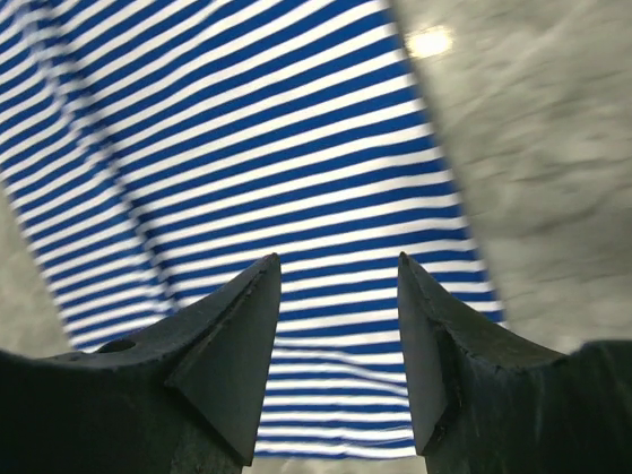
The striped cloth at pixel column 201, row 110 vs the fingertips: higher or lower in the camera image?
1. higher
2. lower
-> 1
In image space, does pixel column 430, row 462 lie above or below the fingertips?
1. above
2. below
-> 2
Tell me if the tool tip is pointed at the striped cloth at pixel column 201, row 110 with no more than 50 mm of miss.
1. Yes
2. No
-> 2
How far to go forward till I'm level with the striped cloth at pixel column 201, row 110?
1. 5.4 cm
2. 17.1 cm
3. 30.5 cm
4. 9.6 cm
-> 4
